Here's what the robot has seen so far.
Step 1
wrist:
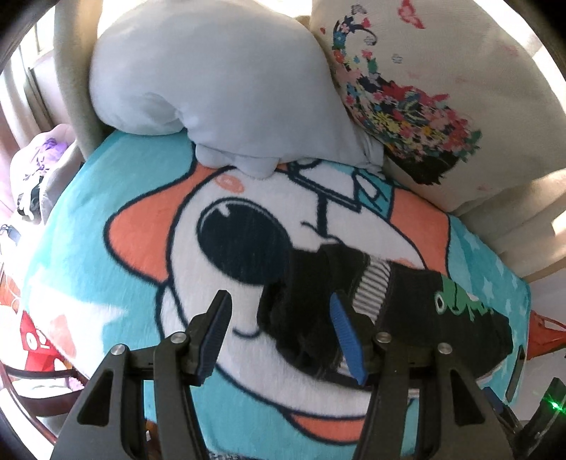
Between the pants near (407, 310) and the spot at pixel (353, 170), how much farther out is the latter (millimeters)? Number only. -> 77
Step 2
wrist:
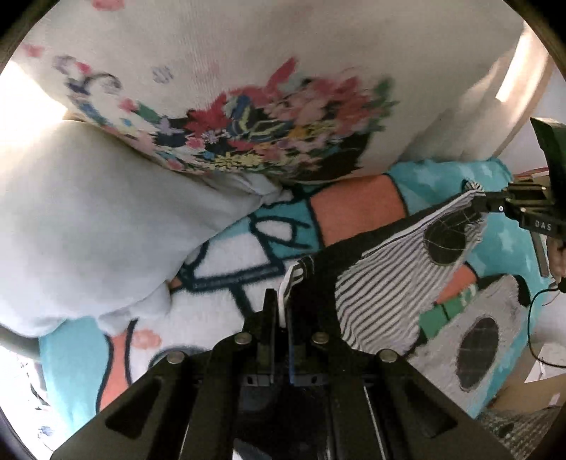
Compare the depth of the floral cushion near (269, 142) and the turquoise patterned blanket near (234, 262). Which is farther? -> turquoise patterned blanket
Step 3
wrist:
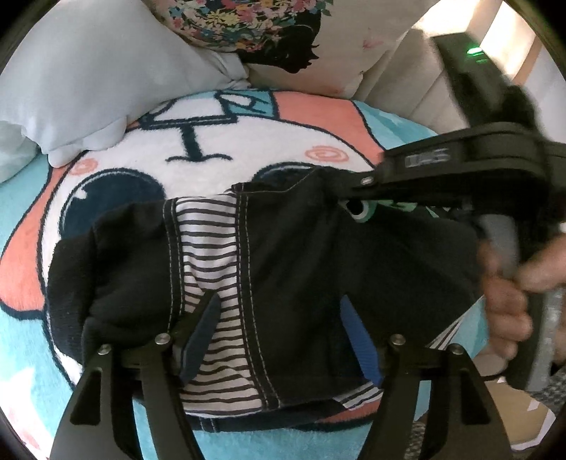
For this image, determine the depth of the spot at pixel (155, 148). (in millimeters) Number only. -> 161
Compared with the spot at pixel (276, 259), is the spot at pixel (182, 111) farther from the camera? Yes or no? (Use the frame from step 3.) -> yes
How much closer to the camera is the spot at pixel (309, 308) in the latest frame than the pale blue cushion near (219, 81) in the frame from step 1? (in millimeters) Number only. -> 41
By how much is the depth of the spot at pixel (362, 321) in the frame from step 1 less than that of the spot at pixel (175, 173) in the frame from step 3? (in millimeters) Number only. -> 69
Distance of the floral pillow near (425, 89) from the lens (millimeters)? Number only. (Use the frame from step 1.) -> 128
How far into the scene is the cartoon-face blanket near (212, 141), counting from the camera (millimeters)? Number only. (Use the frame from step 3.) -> 176
